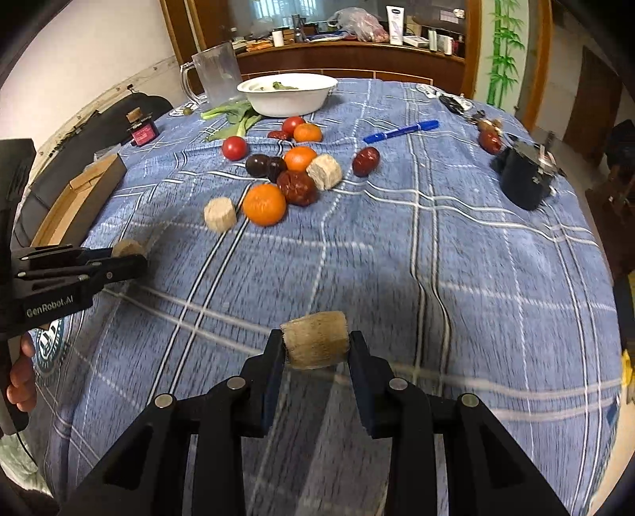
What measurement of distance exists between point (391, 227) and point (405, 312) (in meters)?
0.07

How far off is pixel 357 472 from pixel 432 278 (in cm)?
12.7

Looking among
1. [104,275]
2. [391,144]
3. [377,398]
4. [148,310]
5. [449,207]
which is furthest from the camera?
[391,144]

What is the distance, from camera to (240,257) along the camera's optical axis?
175mm

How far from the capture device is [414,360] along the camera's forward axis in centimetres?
12.0

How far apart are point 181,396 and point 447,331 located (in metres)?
0.16

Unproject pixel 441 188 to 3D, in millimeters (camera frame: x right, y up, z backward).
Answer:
(116, 79, -192)

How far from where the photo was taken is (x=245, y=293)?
0.517 ft

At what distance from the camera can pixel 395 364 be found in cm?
12.1

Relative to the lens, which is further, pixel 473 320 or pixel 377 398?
pixel 473 320

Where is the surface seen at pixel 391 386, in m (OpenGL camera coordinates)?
(0.026, -0.037, -0.072)

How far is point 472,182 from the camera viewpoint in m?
0.19

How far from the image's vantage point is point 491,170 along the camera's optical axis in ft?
0.69

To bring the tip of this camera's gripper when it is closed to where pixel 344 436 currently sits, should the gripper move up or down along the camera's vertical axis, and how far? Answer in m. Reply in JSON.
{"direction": "down", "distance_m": 0.047}

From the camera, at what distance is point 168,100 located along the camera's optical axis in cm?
100.8

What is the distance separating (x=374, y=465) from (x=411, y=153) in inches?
10.86

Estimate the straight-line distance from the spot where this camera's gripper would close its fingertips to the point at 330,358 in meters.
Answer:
0.02

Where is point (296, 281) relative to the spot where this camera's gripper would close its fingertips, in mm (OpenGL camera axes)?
(-13, 32, -29)

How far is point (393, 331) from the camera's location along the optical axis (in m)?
0.13

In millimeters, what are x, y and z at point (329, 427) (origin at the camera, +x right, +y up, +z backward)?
(8, -79, -108)

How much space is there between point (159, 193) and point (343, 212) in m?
0.22

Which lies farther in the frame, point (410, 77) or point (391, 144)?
point (410, 77)

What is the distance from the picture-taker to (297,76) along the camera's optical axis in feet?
1.05

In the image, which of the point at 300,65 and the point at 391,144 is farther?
the point at 300,65

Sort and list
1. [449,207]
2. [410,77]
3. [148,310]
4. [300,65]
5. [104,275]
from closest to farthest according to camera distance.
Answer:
[104,275] → [148,310] → [449,207] → [410,77] → [300,65]

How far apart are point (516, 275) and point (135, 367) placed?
11.47 inches

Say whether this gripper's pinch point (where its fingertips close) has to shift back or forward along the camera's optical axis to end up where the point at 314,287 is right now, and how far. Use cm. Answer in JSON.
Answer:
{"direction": "forward", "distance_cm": 2.5}
